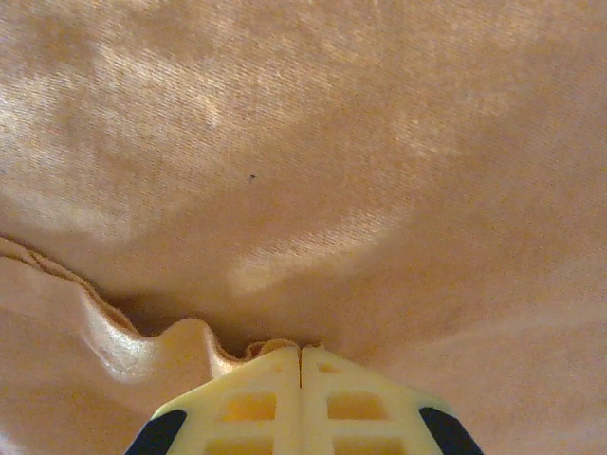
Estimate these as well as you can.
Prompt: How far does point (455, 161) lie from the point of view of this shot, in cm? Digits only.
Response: 8

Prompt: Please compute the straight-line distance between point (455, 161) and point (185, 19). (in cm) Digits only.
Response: 6

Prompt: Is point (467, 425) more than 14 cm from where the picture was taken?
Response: no

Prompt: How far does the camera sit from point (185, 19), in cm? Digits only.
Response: 7

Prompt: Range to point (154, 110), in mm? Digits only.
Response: 78

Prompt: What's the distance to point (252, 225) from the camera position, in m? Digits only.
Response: 0.09

